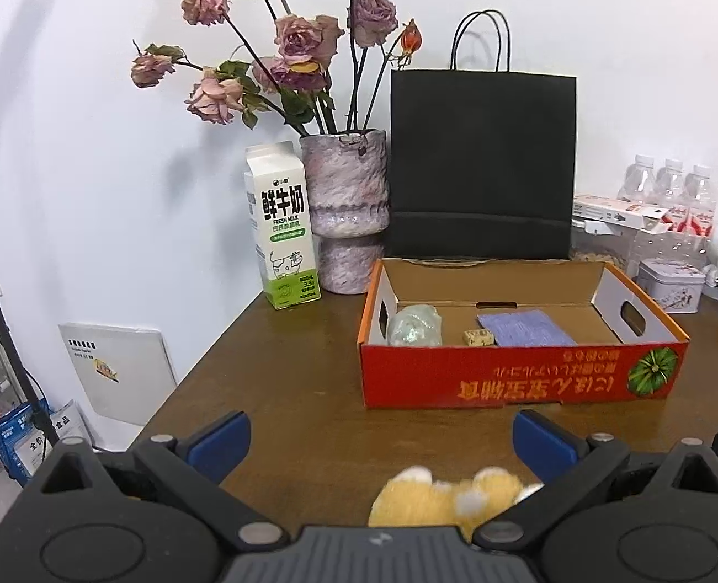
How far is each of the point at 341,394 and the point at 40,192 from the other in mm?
994

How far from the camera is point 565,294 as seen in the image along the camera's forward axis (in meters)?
0.537

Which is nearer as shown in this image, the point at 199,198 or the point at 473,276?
the point at 473,276

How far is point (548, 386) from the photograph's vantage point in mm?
343

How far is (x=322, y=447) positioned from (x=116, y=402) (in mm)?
1009

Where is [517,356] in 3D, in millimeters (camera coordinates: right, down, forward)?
(136, 55, 333)

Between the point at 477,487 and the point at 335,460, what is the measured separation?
142mm

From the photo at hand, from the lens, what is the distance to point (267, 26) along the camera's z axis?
1.927 ft

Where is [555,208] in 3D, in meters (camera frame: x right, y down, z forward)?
(0.266, -0.116, 0.509)

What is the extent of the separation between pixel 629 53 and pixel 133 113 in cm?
92.1

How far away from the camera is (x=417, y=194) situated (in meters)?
0.553

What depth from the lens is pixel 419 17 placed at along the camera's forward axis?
542 millimetres

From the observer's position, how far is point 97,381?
3.372 feet

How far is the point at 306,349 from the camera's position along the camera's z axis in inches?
19.38

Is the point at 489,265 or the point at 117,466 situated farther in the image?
the point at 489,265

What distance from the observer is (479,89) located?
0.481 m

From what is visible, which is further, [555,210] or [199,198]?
[199,198]

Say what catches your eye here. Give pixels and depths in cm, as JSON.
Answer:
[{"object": "black paper bag", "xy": [481, 165], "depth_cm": 51.8}, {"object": "milk carton", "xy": [283, 229], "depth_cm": 56.1}, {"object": "desk", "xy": [285, 386], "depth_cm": 42.5}, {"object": "mottled vase", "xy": [346, 209], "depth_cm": 56.5}]
